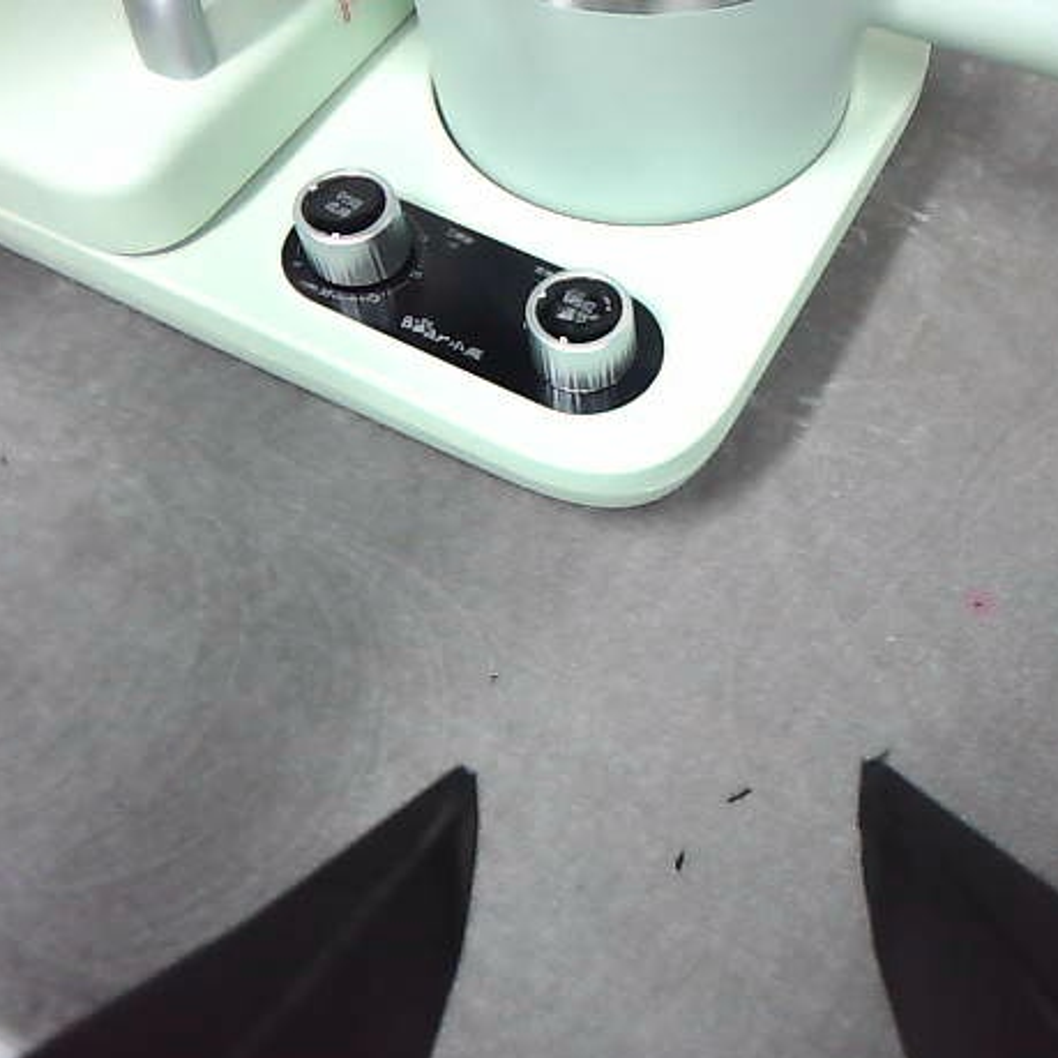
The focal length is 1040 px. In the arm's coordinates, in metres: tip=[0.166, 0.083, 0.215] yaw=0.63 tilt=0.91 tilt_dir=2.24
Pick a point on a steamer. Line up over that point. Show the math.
Steamer: at (635, 95)
Going straight down, the gripper lands at: (693, 1018)
Error right in the picture ≈ -0.016 m
Error up in the picture ≈ 0.237 m
Picture right, in the arm's axes = (cos(yaw), sin(yaw)) = (cos(0.63), sin(0.63)) = (0.808, 0.589)
Picture up, in the arm's axes = (-sin(yaw), cos(yaw)) = (-0.589, 0.808)
Move = error right · picture right + error up · picture up = -0.016 · (0.808, 0.589) + 0.237 · (-0.589, 0.808) = (-0.153, 0.182) m
Goal = tip + move = (0.166, 0.083) + (-0.153, 0.182) = (0.013, 0.265) m
Distance to move = √((-0.153)² + 0.182²) = 0.238 m
Already lined up (within 0.02 m)? 0.238 ≥ 0.02, so no
